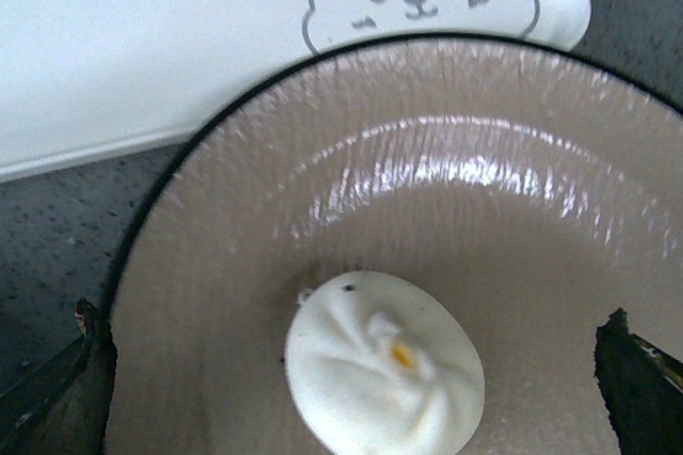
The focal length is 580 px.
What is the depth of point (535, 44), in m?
0.186
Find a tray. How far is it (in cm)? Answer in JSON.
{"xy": [124, 26], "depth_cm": 25.2}
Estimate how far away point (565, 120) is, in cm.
19.0
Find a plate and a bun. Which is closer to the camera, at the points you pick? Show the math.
Plate: pixel (516, 156), depth ≈ 19.5 cm
Bun: pixel (385, 372), depth ≈ 15.6 cm
Comparison: 15.6 < 19.5
Closer: bun
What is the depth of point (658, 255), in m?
0.185
